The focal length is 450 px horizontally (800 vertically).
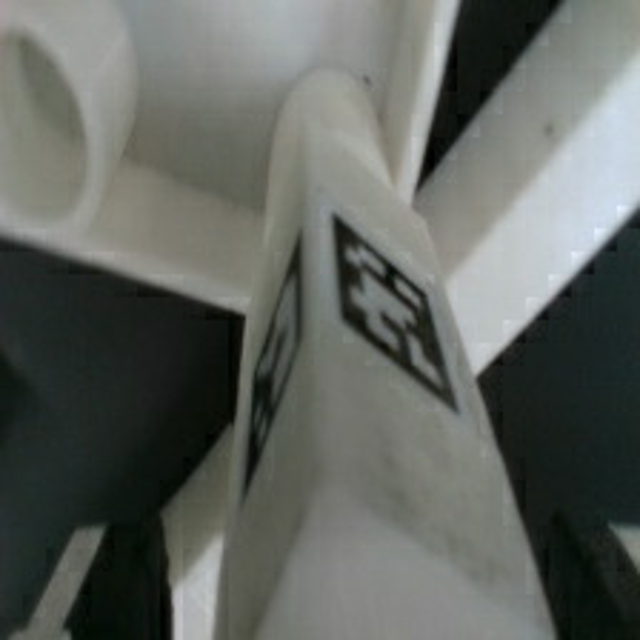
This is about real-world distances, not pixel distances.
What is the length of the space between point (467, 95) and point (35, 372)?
148mm

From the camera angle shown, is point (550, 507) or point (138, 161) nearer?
point (138, 161)

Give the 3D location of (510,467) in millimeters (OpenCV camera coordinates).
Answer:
(73, 34, 177)

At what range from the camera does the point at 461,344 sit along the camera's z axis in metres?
0.08

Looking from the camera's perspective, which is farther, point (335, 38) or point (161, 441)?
point (161, 441)

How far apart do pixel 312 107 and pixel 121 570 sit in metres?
0.07

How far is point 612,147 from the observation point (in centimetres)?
10.2

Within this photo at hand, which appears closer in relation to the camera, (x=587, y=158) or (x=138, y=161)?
(x=587, y=158)

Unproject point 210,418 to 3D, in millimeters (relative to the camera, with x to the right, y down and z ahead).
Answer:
(-41, 21, 162)

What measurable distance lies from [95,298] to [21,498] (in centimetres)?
6.5

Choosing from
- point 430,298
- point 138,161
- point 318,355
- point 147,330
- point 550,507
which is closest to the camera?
point 318,355

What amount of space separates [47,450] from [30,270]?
0.144 feet

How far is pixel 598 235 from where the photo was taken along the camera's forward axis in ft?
0.36

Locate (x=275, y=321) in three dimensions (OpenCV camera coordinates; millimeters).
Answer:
(-8, 1, 75)

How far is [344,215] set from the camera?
0.08 m

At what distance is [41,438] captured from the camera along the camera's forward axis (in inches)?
6.41

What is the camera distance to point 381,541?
0.147ft

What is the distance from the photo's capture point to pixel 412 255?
85 mm

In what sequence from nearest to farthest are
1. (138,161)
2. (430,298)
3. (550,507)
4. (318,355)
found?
(318,355) < (430,298) < (138,161) < (550,507)

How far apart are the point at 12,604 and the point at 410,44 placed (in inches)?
7.96

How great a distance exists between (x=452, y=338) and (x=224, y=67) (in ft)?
0.25

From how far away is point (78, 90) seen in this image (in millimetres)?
94

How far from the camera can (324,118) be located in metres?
0.11
